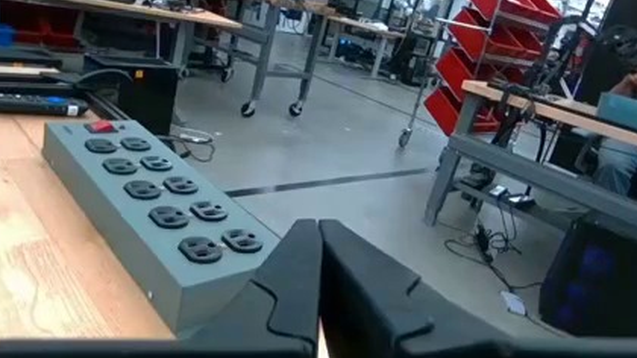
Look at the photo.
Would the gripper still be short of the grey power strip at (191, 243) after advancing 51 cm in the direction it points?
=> no
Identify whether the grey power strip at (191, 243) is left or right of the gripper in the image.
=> left
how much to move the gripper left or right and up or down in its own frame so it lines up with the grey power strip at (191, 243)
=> left: 6.9 cm, down: 13.8 cm
